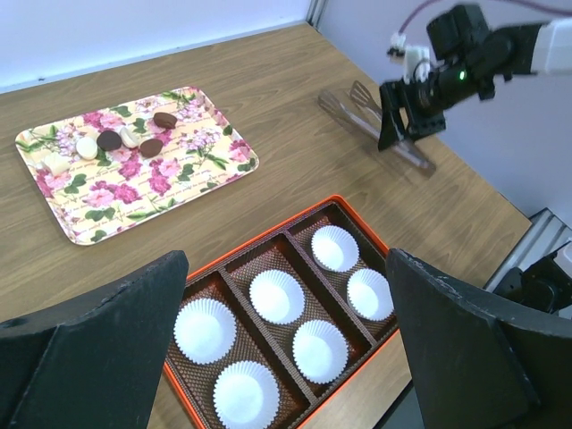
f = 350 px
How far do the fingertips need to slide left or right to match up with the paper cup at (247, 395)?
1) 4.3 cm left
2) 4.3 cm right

1

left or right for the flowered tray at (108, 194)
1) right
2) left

2

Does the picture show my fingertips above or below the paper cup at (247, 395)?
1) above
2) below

1

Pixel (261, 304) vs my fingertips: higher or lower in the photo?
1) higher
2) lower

2

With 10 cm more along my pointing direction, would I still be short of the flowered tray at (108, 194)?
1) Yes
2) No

1

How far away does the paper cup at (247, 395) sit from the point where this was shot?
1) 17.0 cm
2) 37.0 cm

2

